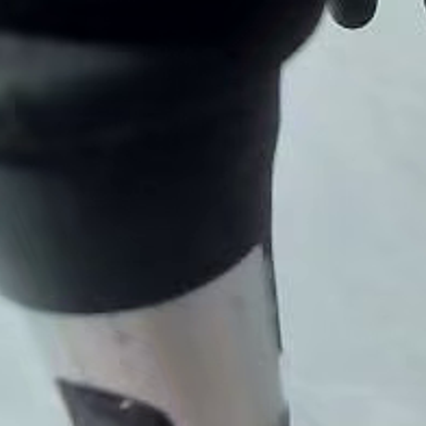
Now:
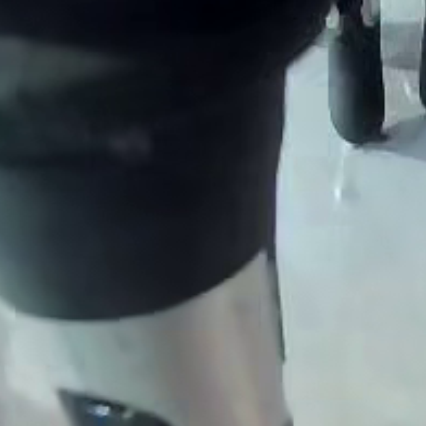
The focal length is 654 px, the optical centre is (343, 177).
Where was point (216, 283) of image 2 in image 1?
on the gripper
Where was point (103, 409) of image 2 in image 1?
on the gripper
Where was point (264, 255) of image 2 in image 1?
on the gripper
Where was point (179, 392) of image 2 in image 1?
on the gripper
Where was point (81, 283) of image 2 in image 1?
on the gripper
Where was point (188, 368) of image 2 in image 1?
on the gripper
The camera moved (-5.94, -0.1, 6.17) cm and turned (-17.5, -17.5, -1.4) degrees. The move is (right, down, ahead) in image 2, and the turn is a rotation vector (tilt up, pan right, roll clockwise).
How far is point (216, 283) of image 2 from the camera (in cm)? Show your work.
Same point in image 1: it moves with the camera, so can't triangulate
Depth ≈ 6.3 cm
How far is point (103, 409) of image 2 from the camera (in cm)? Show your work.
Same point in image 1: it moves with the camera, so can't triangulate
Depth ≈ 6.4 cm
